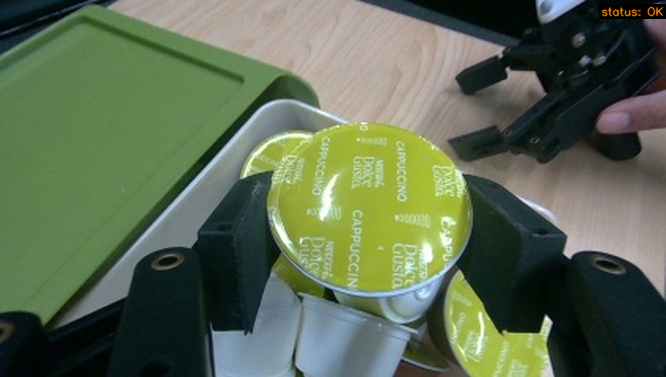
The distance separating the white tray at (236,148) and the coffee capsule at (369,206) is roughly 3.2 in.
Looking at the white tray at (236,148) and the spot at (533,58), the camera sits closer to the white tray at (236,148).
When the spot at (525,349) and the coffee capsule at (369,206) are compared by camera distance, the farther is the spot at (525,349).
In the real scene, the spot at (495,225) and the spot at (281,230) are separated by 2.1 in, point to point.
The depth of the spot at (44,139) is 5.3 in.
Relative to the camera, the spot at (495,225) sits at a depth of 3.2 in.
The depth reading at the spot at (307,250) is 3.4 in.
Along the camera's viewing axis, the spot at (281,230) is 3.5 in out.
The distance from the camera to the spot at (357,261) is 3.3 in.
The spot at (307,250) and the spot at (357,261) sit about 0.5 in from each other.
